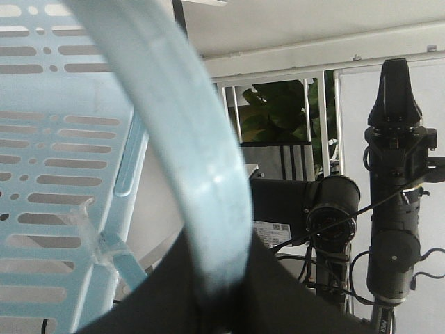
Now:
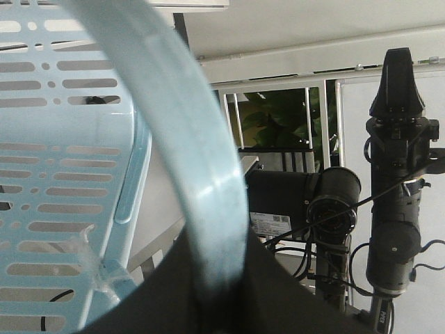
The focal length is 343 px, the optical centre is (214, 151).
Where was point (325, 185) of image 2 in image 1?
moved
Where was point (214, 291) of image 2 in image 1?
moved
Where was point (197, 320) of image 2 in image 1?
on the gripper
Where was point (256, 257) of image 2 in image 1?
on the gripper
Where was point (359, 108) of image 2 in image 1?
[358, 101]
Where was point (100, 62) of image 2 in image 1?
out of view
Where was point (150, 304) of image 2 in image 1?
on the gripper
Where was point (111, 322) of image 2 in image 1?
on the gripper
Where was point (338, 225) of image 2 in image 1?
moved
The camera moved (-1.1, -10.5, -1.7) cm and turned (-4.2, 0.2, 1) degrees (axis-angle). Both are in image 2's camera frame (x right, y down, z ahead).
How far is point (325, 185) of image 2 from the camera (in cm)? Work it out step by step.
In image 1: it moved, so can't triangulate
Depth by eye: about 47.0 cm
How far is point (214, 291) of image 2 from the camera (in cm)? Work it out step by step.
In image 1: it moved, so can't triangulate
Depth by eye: about 8.2 cm
